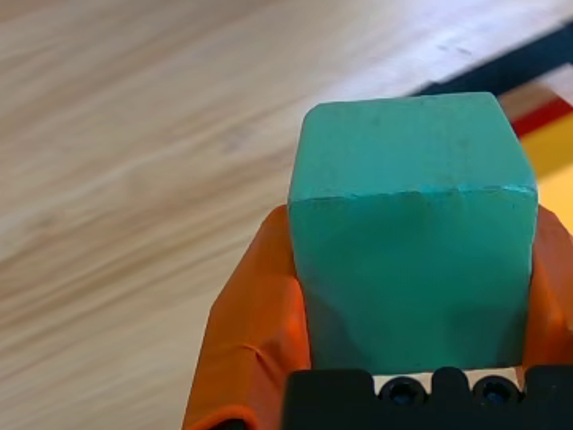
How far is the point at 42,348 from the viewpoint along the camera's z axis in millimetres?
359

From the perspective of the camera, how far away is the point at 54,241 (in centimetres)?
32.9

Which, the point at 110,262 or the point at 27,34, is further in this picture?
the point at 110,262

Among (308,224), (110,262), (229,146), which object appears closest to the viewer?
(308,224)

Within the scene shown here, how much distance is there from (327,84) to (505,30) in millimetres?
85

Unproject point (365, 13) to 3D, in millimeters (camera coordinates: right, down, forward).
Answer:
(35, -89, 271)

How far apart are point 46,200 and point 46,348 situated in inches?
3.51

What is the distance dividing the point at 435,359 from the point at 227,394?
48mm

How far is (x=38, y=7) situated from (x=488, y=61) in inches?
7.84

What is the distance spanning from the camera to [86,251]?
1.086ft

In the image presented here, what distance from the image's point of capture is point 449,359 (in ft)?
0.40

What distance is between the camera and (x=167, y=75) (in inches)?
11.37

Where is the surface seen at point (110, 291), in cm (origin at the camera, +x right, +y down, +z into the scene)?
(-9.0, 3.9, 34.1)

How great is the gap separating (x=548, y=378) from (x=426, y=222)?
0.123 ft

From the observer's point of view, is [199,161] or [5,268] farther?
[5,268]

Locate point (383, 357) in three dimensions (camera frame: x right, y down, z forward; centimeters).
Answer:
(2.0, 2.9, 12.5)

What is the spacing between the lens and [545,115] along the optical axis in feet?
0.90

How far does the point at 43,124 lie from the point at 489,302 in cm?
24.6

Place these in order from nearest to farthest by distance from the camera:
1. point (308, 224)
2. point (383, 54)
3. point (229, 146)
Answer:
point (308, 224) < point (383, 54) < point (229, 146)

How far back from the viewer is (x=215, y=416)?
91 mm

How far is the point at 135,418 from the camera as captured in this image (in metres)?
0.38

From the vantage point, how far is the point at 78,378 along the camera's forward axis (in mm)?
367
